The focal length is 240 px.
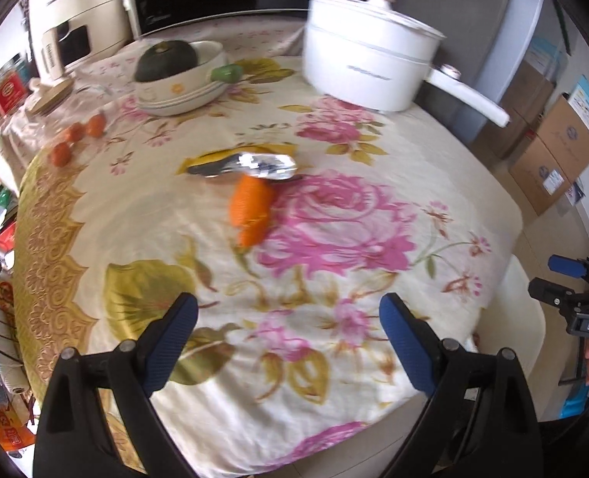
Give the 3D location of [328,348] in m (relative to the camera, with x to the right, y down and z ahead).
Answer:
(0.028, 0.089, 0.177)

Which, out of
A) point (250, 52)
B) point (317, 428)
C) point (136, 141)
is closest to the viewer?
point (317, 428)

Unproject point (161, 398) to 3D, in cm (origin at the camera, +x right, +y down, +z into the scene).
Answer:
(-10.8, 13.4, 13.9)

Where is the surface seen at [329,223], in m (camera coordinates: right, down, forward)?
(0.033, -0.015, 0.226)

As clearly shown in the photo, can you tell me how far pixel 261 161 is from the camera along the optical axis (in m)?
0.187

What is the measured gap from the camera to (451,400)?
0.043m

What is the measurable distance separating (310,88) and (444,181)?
26.6 cm

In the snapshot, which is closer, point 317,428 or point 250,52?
point 317,428

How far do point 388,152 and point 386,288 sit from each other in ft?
0.618

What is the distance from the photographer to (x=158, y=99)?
0.244 m

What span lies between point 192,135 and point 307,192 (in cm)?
17.4

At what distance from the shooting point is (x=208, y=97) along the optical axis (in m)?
0.277

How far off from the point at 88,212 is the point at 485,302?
0.477 metres

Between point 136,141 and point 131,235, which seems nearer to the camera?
point 131,235

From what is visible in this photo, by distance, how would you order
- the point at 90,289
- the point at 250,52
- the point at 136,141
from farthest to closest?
the point at 250,52, the point at 136,141, the point at 90,289

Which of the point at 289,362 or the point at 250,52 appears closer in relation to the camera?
the point at 289,362

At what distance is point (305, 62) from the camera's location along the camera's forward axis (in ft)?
1.057

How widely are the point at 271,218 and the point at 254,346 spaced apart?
118 millimetres

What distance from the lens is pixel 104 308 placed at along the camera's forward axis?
0.163 m

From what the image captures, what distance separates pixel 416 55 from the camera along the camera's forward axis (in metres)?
0.226

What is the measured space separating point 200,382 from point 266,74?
1.543 ft

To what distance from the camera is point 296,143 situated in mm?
275

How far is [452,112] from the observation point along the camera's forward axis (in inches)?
16.18
